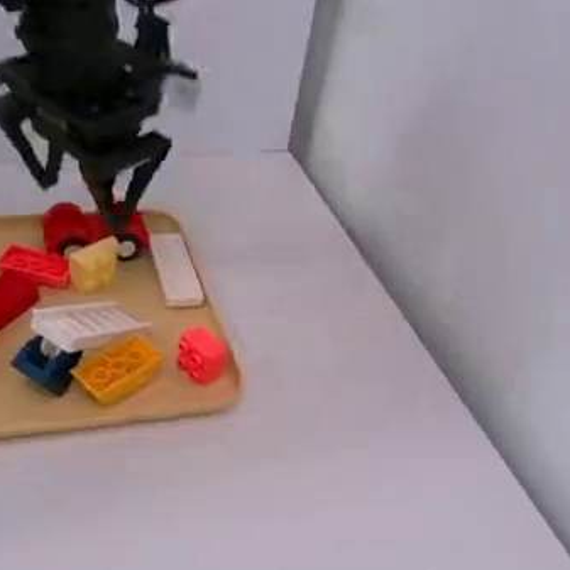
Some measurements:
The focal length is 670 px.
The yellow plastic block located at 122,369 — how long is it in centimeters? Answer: In real life, the yellow plastic block located at 122,369 is about 6.2 centimeters long.
